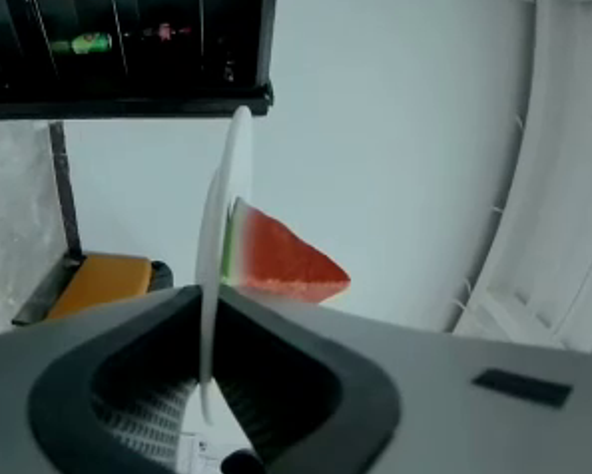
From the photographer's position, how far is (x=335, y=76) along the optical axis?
1246mm

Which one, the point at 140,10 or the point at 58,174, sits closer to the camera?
the point at 140,10

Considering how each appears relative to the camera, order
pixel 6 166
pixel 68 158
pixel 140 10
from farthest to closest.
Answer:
pixel 68 158, pixel 6 166, pixel 140 10

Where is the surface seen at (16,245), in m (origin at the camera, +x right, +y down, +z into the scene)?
(-1.211, 0.130, 1.009)

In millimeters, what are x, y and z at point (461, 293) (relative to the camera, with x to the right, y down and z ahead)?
(1166, 436, 2203)

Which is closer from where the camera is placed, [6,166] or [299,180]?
[6,166]

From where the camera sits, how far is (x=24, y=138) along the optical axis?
0.936m

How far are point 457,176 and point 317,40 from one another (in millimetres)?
1087

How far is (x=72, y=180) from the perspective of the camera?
50.45 inches

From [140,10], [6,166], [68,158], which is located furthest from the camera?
[68,158]

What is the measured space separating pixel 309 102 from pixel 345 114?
18.5cm

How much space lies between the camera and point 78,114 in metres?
0.591

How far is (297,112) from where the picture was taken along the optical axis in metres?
1.302

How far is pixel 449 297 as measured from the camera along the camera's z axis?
7.188ft

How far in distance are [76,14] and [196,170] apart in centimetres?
88.6

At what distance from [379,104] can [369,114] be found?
68 millimetres

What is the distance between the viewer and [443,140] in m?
1.542

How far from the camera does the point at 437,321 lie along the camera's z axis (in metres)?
2.302

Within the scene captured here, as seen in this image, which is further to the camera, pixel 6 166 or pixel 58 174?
pixel 58 174

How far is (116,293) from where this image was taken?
1.379 m

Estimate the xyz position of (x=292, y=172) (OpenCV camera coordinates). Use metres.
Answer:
(-0.013, -0.308, 1.457)

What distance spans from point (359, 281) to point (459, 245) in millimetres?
675

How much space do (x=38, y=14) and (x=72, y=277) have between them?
4.490 feet
